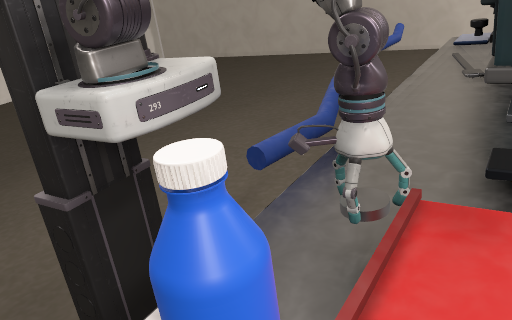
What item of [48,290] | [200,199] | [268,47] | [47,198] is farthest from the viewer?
[268,47]

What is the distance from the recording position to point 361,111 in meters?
0.53

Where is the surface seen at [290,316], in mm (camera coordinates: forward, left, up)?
(506, -41, -185)

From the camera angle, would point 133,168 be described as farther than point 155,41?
No

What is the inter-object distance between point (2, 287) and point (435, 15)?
245.49 inches

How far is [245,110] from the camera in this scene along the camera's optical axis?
15.064 ft

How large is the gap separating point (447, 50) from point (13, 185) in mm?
3258

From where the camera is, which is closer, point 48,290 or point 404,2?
point 48,290

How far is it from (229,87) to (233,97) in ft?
1.99

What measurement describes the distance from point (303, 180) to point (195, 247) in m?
0.61

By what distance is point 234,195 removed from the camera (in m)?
2.74

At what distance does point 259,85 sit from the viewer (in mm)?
5642

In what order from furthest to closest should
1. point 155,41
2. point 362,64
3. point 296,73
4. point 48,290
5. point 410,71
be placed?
1. point 155,41
2. point 296,73
3. point 410,71
4. point 48,290
5. point 362,64

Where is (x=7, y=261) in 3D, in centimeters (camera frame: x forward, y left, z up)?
(235.9, 136.7, -55.8)

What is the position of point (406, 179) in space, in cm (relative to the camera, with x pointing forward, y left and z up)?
(58.9, -20.7, -2.7)

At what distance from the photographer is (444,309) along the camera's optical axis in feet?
1.20

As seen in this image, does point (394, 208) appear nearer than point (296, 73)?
Yes

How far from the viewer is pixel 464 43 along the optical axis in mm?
1890

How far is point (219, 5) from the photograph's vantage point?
8083mm

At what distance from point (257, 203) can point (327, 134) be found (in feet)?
4.01

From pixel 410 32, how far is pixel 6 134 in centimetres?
568.3

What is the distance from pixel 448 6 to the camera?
607.4 cm

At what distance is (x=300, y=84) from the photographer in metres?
5.38
